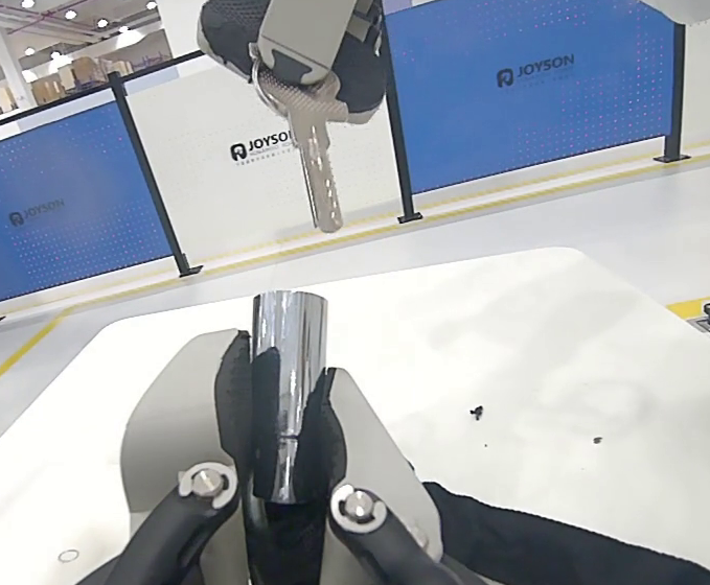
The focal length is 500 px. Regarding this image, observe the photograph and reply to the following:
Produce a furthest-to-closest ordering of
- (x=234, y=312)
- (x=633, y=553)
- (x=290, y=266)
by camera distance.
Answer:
(x=290, y=266) → (x=234, y=312) → (x=633, y=553)

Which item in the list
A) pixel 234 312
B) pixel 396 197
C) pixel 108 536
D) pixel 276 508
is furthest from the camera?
pixel 396 197

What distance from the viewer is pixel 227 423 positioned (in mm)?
96

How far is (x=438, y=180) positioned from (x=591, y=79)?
89.8 cm

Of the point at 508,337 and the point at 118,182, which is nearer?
the point at 508,337

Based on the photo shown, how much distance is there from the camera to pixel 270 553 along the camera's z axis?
10.3 centimetres

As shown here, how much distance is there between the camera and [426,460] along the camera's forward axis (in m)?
0.31

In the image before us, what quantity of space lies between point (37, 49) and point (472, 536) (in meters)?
6.42

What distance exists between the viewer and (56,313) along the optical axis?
307.4 centimetres

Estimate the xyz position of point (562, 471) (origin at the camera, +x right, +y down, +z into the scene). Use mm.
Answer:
(117, 100, 284)

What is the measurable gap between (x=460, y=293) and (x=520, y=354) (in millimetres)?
147

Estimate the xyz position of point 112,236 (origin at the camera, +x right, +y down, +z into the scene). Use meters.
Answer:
(-1.530, -0.369, 3.094)

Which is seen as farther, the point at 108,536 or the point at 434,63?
the point at 434,63

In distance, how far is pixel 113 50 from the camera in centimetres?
521.3

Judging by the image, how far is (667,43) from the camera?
2.91m

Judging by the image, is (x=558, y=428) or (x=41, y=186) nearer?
(x=558, y=428)

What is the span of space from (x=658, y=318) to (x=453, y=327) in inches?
6.36

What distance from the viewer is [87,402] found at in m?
0.44

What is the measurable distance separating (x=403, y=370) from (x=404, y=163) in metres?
2.72

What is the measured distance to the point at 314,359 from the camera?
0.383 feet

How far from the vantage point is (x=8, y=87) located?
483.3 centimetres

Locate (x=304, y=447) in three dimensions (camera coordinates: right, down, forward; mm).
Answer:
(-11, 34, 107)

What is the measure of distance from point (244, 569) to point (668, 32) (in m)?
3.50
